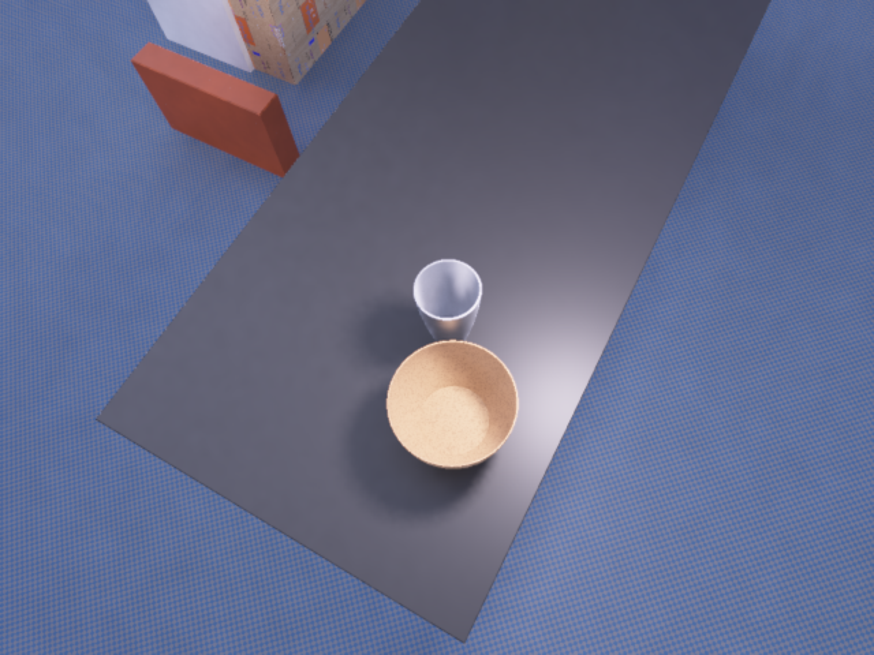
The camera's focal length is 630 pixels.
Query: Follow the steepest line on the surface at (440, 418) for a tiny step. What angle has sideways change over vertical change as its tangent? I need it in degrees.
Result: roughly 90 deg
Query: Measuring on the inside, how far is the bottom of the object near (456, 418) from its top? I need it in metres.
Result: roughly 0.095 meters
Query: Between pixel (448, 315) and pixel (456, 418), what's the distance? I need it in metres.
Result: roughly 0.176 meters
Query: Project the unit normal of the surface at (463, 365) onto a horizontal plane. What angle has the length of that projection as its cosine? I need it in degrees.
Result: roughly 25 deg
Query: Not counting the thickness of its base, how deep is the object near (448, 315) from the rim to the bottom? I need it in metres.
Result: roughly 0.145 meters
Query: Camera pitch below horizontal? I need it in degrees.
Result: roughly 66 deg
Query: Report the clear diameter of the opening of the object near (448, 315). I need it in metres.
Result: roughly 0.093 meters
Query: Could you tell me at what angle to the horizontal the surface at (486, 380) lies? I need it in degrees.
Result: roughly 62 deg
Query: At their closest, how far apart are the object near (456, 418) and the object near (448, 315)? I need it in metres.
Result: roughly 0.014 meters
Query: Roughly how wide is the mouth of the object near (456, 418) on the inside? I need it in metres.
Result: roughly 0.181 meters
